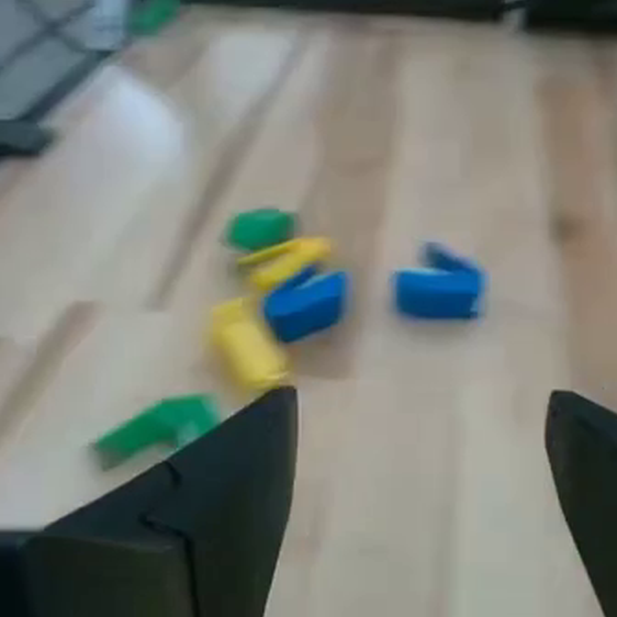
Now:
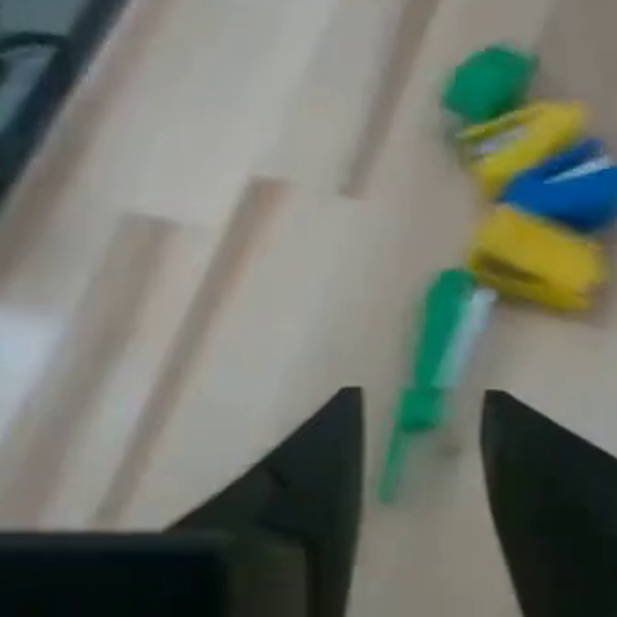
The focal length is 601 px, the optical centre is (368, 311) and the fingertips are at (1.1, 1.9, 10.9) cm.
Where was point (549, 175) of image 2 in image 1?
[302, 282]
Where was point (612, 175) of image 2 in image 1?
[341, 277]
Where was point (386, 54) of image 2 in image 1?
[187, 218]
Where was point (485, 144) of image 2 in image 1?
[260, 266]
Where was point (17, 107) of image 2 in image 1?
out of view
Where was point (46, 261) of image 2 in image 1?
out of view
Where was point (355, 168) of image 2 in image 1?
[161, 290]
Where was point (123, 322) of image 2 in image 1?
out of view
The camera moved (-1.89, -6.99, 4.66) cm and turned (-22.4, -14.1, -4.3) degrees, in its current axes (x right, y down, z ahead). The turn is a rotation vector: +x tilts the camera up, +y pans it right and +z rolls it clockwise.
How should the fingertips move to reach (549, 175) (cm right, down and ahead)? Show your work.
Match in image 1: (302, 282)
Lens distortion: small
Corrected for the turn = (302, 282) rotated by (22.4, 14.1, 4.3) degrees = (466, 27)
Disparity in y = 27 - 175 = -148 px
Pixels from centre = 27 - 311 = -284 px
Depth = (focal length * move down - pixels from centre * move ahead) / disparity = (601 * (-6.99) - (-284) * 4.66) / (-148) = (-4200.99 - (-1323.44)) / (-148) = -2877.55 / (-148) = 19.4 cm
Right of the camera = (x - centre x) * depth / focal length = (549 - 368) * 19.4 / 601 = 5.8 cm
Down from the camera = (y - centre y) * depth / focal length = (175 - 311) * 19.4 / 601 = -4.4 cm
From the fingertips = (right, down, depth) - fingertips = (5.8, -4.4, 19.4) - (1.1, 1.9, 10.9) = (4.7, -6.3, 8.5) cm
Between the fingers? no
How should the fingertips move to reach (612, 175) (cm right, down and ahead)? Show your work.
Match in image 1: (341, 277)
Lens distortion: small
Corrected for the turn = (341, 277) rotated by (22.4, 14.1, 4.3) degrees = (511, 22)
Disparity in y = 22 - 175 = -153 px
Pixels from centre = 22 - 311 = -289 px
Depth = (focal length * move down - pixels from centre * move ahead) / disparity = (601 * (-6.99) - (-289) * 4.66) / (-153) = (-4200.99 - (-1346.74)) / (-153) = -2854.25 / (-153) = 18.7 cm
Right of the camera = (x - centre x) * depth / focal length = (612 - 368) * 18.7 / 601 = 7.6 cm
Down from the camera = (y - centre y) * depth / focal length = (175 - 311) * 18.7 / 601 = -4.2 cm
From the fingertips = (right, down, depth) - fingertips = (7.6, -4.2, 18.7) - (1.1, 1.9, 10.9) = (6.5, -6.1, 7.8) cm
Between the fingers? no
